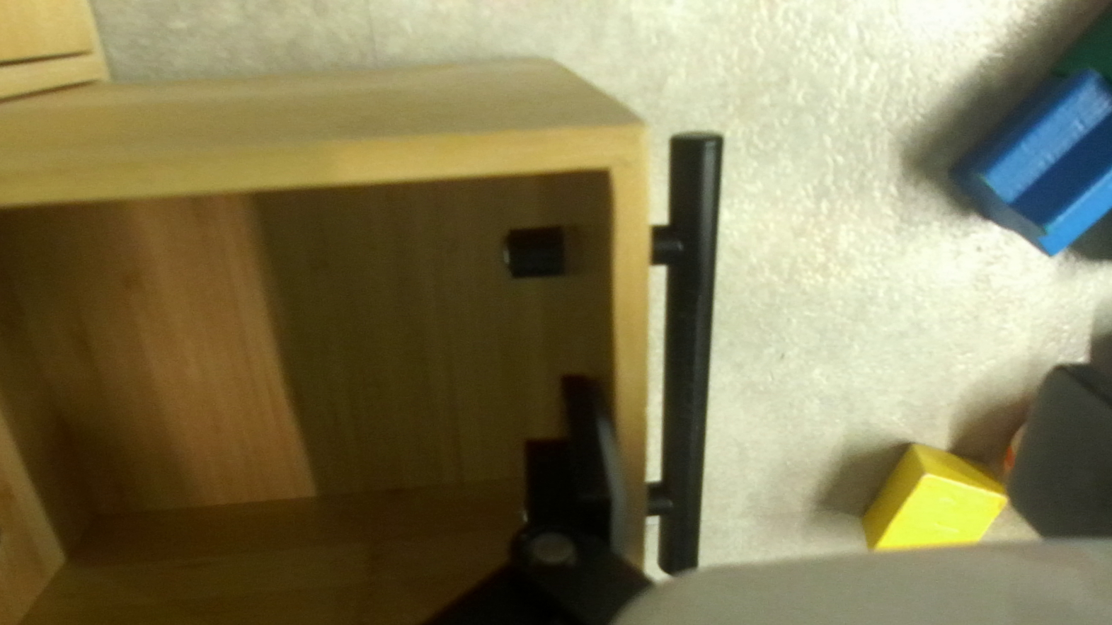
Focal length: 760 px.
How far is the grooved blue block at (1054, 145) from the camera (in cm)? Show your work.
Real size ≈ 4.1 cm
Endpoints: (1021, 108), (1111, 208)
Apparent size = √((1111 − 1021)² + (208 − 108)²) = 135 px
Distance from the camera = focal length × real size ÷ apparent size = 760 × 4.1 ÷ 135 = 23.1 cm
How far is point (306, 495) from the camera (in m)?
0.293
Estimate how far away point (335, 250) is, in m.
0.251
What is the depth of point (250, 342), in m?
0.263
